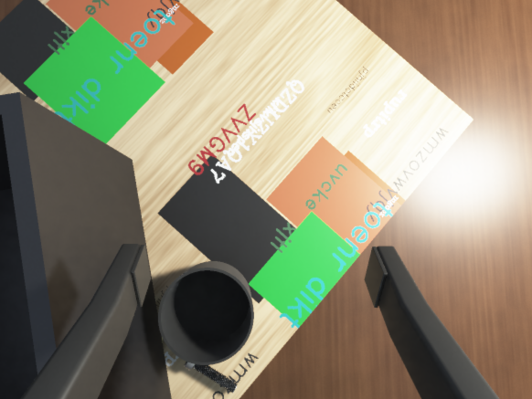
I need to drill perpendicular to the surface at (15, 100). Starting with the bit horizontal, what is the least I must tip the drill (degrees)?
89°
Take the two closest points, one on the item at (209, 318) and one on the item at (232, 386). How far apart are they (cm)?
0.8cm
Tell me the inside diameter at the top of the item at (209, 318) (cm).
6.0cm
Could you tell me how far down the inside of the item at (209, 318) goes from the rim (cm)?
4.6cm
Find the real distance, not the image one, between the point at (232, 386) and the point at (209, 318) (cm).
5.3cm
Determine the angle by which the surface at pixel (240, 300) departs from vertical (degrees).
90°
